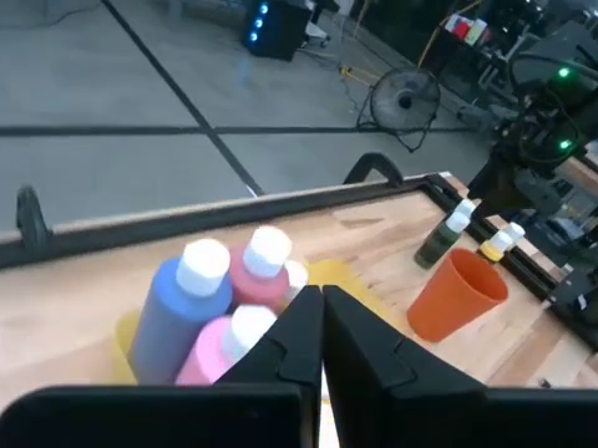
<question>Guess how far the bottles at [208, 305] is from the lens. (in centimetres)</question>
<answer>23.8</answer>
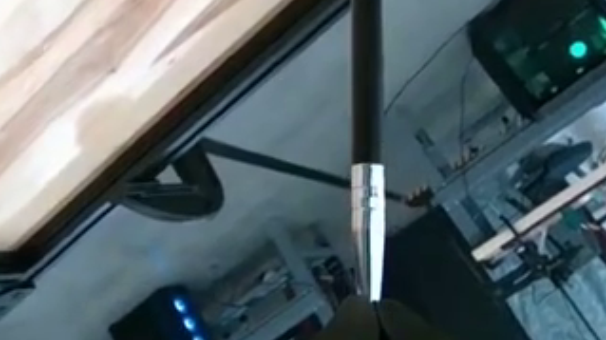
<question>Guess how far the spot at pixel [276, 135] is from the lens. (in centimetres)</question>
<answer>250.9</answer>
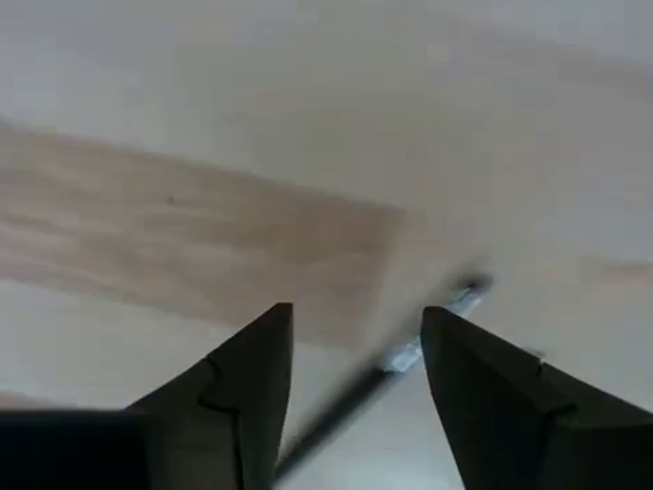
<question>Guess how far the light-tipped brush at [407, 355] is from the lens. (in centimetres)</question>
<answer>13.2</answer>
